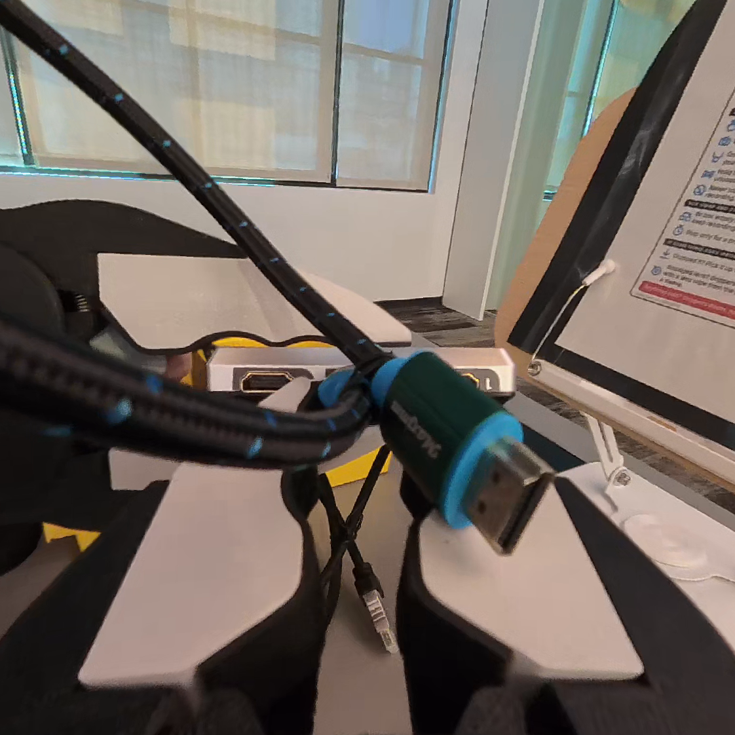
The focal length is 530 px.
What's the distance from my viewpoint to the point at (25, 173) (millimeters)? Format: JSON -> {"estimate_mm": 2398}
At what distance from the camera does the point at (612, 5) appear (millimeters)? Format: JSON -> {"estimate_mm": 3903}
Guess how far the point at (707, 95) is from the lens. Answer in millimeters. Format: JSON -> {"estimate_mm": 368}
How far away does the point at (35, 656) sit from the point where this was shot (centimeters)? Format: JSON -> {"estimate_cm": 6.2}
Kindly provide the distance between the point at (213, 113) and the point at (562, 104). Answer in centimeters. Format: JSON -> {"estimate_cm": 208.8}
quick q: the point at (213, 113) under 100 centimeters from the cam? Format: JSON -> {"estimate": false}
